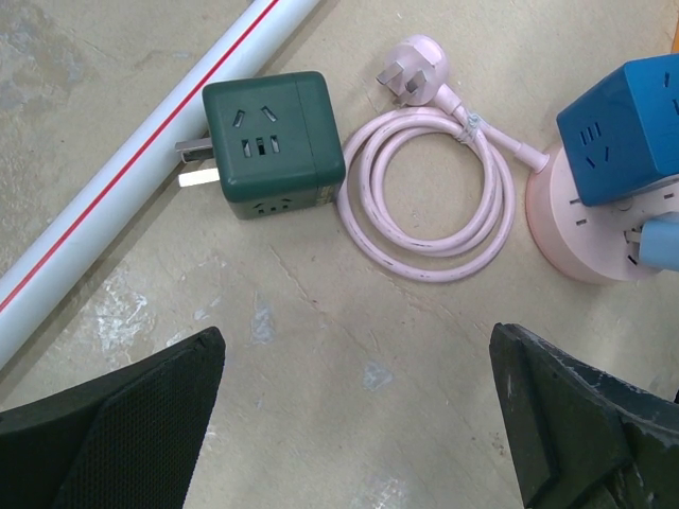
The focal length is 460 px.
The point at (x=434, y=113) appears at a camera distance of 274 mm.
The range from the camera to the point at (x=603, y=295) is 281 mm.
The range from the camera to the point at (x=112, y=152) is 260 mm.
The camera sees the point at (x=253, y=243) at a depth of 262 mm.
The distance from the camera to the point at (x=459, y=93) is 287 mm.
